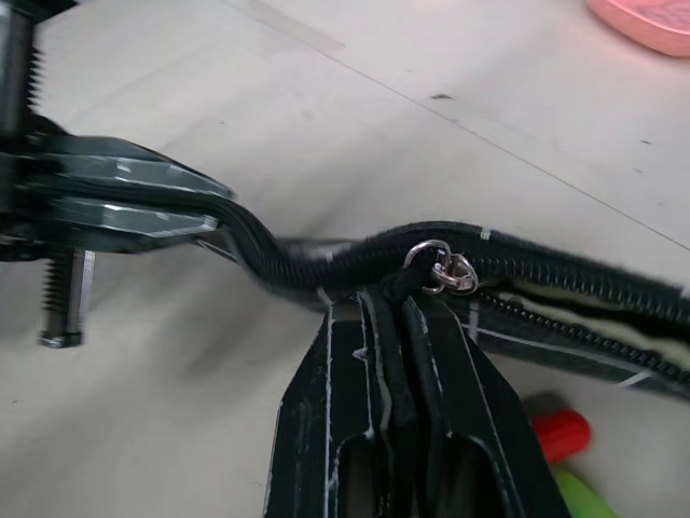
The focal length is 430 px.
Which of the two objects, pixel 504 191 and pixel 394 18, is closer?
pixel 504 191

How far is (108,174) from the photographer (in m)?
0.124

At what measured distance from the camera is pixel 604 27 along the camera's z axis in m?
0.308

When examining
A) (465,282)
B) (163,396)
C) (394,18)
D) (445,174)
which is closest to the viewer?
(465,282)

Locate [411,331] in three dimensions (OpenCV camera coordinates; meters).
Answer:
(0.012, 0.012, 0.073)

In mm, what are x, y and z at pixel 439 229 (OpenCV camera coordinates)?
(22, -7, 94)

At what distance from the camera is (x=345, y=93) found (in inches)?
12.32

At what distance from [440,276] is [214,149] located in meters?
0.253

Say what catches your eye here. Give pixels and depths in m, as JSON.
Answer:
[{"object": "grid pouch", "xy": [539, 264], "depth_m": 0.089}]

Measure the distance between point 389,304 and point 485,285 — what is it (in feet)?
0.083

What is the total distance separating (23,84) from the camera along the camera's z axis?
0.129m

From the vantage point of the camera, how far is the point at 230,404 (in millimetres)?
202

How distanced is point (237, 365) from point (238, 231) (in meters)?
0.119

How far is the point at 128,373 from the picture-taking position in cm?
21.9

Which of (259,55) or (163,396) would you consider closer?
(163,396)

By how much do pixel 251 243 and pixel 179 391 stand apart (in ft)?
0.439

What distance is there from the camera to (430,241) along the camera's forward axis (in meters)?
0.089

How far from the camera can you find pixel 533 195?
0.239 m
